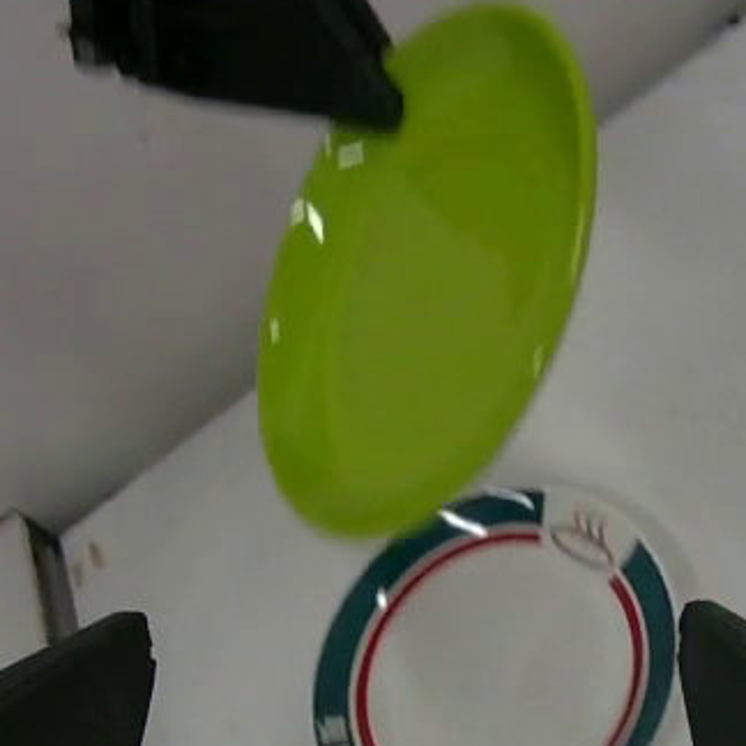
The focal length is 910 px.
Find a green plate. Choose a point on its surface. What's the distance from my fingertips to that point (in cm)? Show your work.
Where the fingertips would meet: at (414, 626), depth ≈ 14.9 cm
Green plate: at (429, 265), depth ≈ 25.7 cm
Forward = object depth − fingertip depth = 25.7 − 14.9 = 10.8 cm
Right of the fingertips ≈ 0.0 cm
Down from the fingertips ≈ -8.7 cm
Distance = √(forward² + right² + down²) = √(10.8² + 0.0² + (-8.7)²) = 13.9 cm
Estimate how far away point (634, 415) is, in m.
0.515
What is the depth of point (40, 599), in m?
0.667
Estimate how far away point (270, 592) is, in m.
0.571
